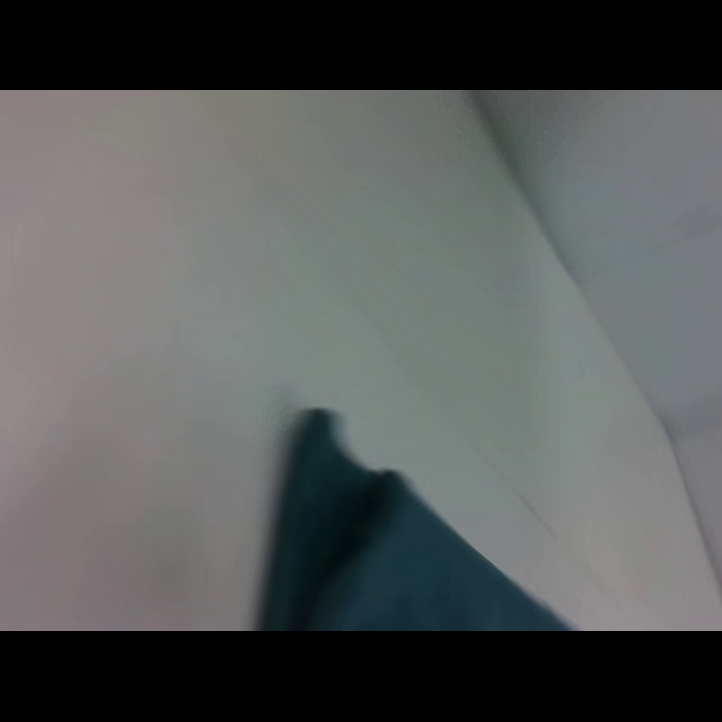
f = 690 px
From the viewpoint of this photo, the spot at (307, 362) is 0.294 m away.
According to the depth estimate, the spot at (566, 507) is 0.529 m from the camera.
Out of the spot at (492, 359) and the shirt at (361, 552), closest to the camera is the shirt at (361, 552).
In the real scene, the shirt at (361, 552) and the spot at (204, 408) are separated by 0.086 m, point to point.
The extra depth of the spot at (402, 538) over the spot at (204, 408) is 0.067 m.
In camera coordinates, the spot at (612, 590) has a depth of 0.540 m.
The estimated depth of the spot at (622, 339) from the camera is 1.050 m.
